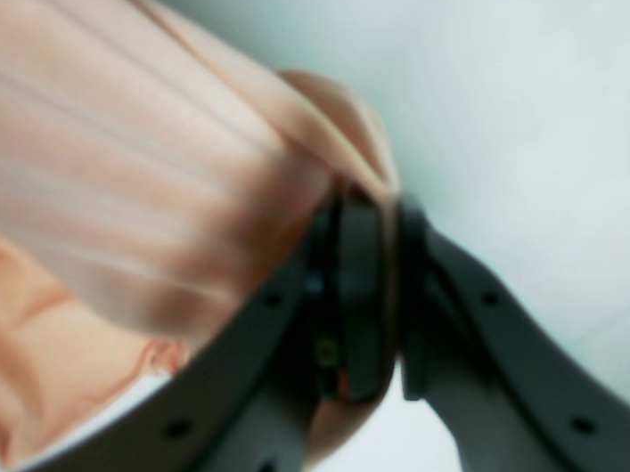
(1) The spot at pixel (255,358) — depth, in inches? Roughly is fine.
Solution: 3in
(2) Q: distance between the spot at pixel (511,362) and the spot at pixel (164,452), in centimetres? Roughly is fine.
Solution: 5cm
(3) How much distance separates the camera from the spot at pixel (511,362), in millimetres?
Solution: 65mm
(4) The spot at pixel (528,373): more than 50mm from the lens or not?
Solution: yes
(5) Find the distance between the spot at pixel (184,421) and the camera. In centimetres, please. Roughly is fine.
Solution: 6cm
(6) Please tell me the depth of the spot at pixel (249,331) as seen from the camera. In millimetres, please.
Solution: 79mm
